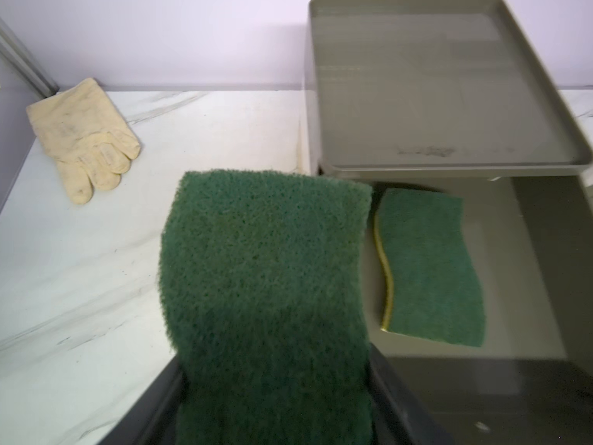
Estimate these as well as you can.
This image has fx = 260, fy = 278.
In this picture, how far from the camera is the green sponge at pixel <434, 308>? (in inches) 7.6 inches
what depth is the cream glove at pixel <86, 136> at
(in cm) 46.4 centimeters
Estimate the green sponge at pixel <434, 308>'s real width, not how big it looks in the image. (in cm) 6.7 centimeters
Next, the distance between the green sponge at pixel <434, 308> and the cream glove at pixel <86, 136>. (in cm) 56.6 centimeters
